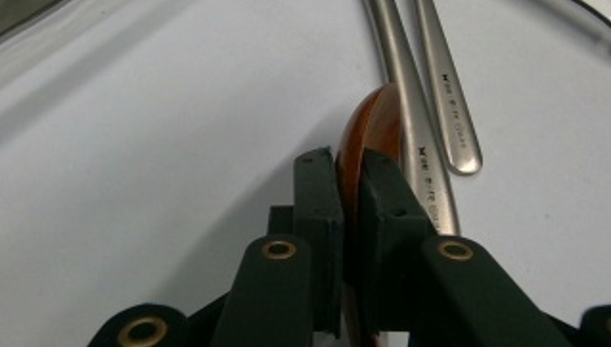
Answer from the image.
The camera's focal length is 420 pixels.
**Question:** Could you figure out which of the spot at (368, 33) and the spot at (447, 232) is farther away?
**Answer:** The spot at (368, 33)

**Question:** Could you figure out which of the fork at pixel (439, 71) and the spot at (368, 175) is farther away?
**Answer:** The fork at pixel (439, 71)

**Question:** Could you figure out which of the spot at (575, 296) and the spot at (608, 106) is farther away?
**Answer:** The spot at (608, 106)

**Question:** Could you figure out which of the spot at (433, 89) and the spot at (184, 263) is farther away?
**Answer:** The spot at (433, 89)

**Question:** Say the depth of the knife at pixel (391, 33). I need it in mm.
**Answer:** 154 mm

**Question:** How far apart are the fork at pixel (439, 71) and the knife at pixel (391, 33) in real space, point to point in mm?
**Answer:** 23 mm

